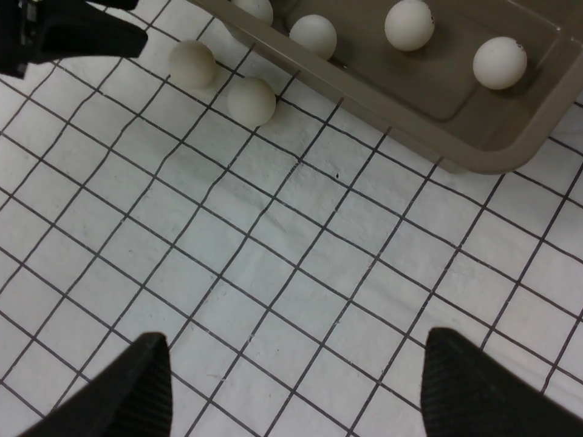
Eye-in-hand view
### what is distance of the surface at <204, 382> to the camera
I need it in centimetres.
40.6

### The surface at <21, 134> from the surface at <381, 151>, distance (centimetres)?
31.0

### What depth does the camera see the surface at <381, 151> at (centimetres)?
45.3

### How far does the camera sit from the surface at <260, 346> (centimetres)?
41.0

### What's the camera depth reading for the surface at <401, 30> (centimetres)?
45.8

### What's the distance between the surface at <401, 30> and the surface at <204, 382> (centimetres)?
32.0

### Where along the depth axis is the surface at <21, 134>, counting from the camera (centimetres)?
47.7

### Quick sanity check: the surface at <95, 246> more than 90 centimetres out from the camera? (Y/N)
N

